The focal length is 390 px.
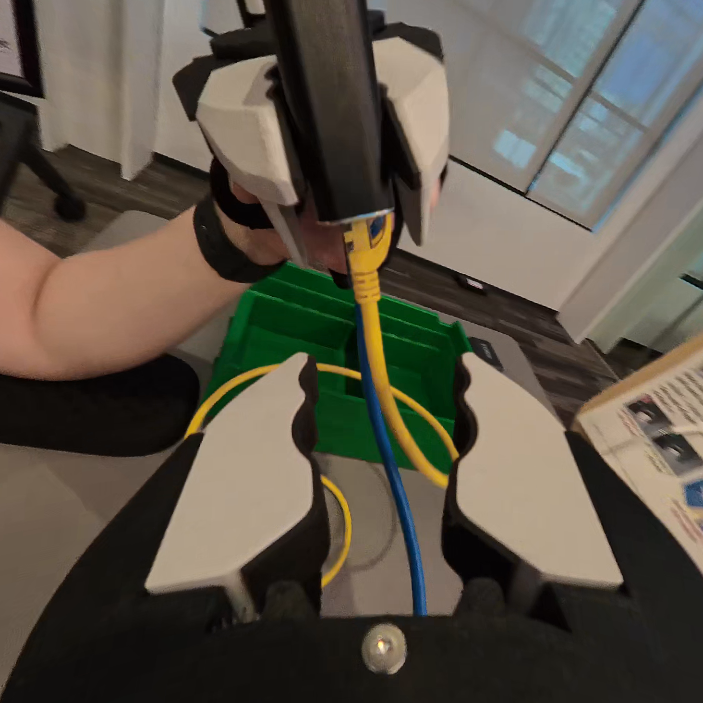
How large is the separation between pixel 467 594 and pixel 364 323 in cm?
9.0

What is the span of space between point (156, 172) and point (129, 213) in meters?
2.27

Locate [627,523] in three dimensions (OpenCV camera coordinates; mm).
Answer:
(51, 32, 63)

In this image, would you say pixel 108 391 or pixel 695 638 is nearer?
pixel 695 638

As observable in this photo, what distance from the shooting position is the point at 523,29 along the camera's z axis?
2.35 m

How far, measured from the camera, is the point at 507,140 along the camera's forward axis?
2686 millimetres

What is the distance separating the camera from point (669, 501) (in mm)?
283

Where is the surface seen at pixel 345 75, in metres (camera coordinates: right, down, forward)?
(0.000, -0.057, 0.087)

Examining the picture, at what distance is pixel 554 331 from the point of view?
125.71 inches

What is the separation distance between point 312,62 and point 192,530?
0.10 metres

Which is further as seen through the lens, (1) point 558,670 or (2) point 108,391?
(2) point 108,391

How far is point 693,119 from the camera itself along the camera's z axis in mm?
2537

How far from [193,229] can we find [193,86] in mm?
148

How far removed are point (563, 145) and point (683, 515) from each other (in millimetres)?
3156

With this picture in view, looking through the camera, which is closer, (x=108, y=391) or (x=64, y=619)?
(x=64, y=619)

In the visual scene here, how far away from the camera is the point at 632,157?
2749 millimetres

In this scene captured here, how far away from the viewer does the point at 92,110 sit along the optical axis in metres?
2.30

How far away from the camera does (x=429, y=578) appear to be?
1.129 ft

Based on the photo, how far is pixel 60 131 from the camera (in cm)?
233.6

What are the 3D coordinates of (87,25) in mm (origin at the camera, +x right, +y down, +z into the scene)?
(-1215, -1517, 2090)

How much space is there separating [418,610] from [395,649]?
14.3cm
